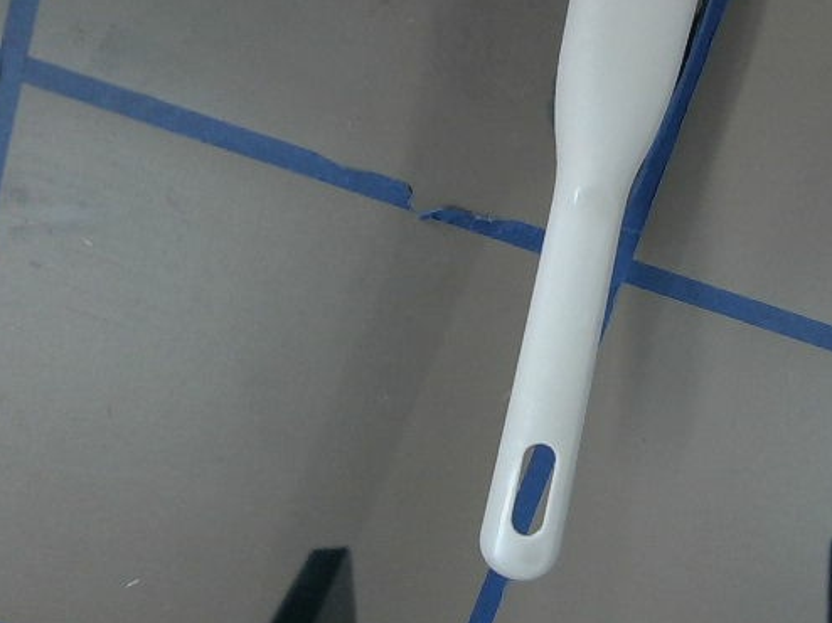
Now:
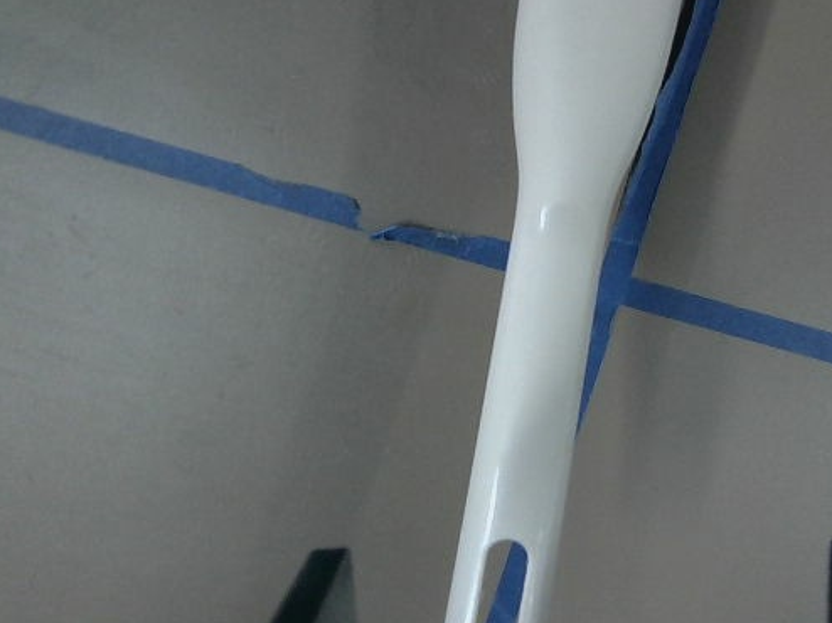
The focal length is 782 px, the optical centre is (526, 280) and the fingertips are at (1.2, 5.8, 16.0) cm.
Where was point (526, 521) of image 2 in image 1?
[555, 431]
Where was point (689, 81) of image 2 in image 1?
[687, 99]
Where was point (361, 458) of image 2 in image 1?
[398, 404]
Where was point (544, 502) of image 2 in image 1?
[570, 418]
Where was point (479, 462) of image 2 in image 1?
[519, 384]
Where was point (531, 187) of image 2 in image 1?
[567, 172]
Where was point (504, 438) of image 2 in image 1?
[540, 367]
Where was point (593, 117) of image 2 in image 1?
[620, 121]
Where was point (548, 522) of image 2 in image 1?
[573, 433]
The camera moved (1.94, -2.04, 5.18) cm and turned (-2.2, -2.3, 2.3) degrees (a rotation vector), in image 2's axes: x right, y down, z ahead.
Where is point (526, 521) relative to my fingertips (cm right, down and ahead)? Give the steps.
Same point in image 1: (555, 431)
Lens distortion: small
Corrected for the turn = (555, 431) rotated by (2.2, 2.3, -2.3) degrees = (592, 398)
Shift in y = 398 - 521 = -123 px
Pixels from centre = 398 - 280 = 118 px
Depth = (focal length * move down - pixels from centre * move ahead) / shift = (782 * (-2.04) - 118 * 5.18) / (-123) = (-1595.28 - 611.24) / (-123) = -2206.52 / (-123) = 17.9 cm
Right of the camera = (x - centre x) * depth / focal length = (526 - 526) * 17.9 / 782 = 0.0 cm
Down from the camera = (y - centre y) * depth / focal length = (521 - 280) * 17.9 / 782 = 5.5 cm
Offset = (right, down, depth) - fingertips = (0.0, 5.5, 17.9) - (1.2, 5.8, 16.0) = (-1.2, -0.3, 1.9) cm
Between the fingers? no
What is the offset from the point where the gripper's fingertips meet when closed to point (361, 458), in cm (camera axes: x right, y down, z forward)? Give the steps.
Same point in image 1: (398, 404)
Lens distortion: small
Corrected for the turn = (398, 404) rotated by (2.2, 2.3, -2.3) degrees = (435, 377)
Shift in y = 377 - 458 = -81 px
Pixels from centre = 377 - 280 = 97 px
Depth = (focal length * move down - pixels from centre * move ahead) / shift = (782 * (-2.04) - 97 * 5.18) / (-81) = (-1595.28 - 502.46) / (-81) = -2097.74 / (-81) = 25.9 cm
Right of the camera = (x - centre x) * depth / focal length = (361 - 526) * 25.9 / 782 = -5.5 cm
Down from the camera = (y - centre y) * depth / focal length = (458 - 280) * 25.9 / 782 = 5.9 cm
Offset = (right, down, depth) - fingertips = (-5.5, 5.9, 25.9) - (1.2, 5.8, 16.0) = (-6.7, 0.1, 9.9) cm
Between the fingers? no
